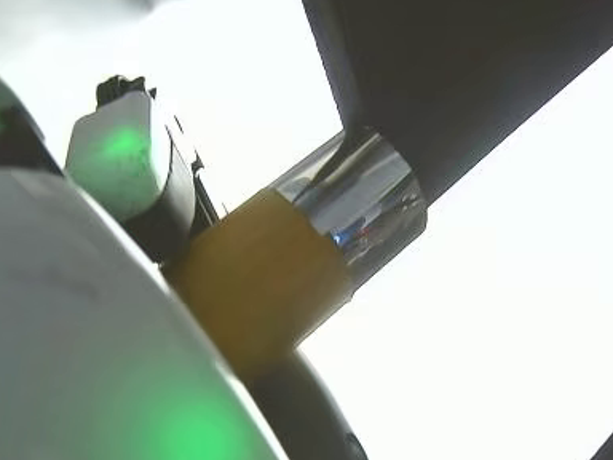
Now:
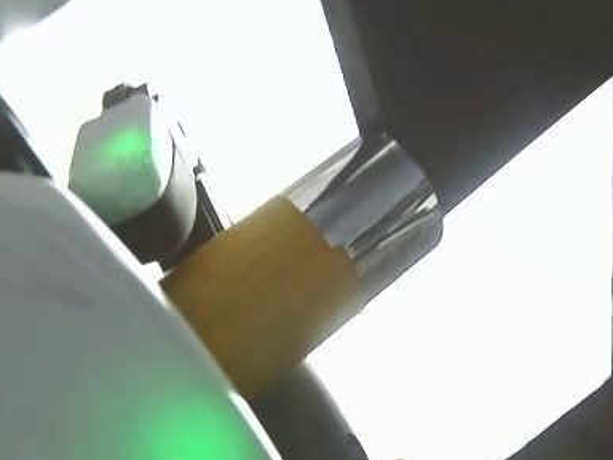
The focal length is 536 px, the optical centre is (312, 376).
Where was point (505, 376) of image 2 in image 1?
[577, 392]
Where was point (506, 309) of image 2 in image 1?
[585, 321]
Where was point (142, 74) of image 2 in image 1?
[305, 57]
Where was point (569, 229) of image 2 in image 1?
out of view
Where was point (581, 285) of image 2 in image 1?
out of view
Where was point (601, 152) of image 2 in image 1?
out of view
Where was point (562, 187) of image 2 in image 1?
out of view
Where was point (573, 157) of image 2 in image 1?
out of view
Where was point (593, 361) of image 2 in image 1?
out of view
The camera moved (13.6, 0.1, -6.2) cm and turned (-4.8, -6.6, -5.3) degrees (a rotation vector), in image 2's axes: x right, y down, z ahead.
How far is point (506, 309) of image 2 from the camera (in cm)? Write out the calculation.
Match in image 1: (585, 321)
Lens distortion: too large to triangulate
Depth by eye ≈ 54.5 cm
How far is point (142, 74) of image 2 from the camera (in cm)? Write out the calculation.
Match in image 1: (305, 57)
Lens distortion: too large to triangulate
Depth by eye ≈ 29.6 cm
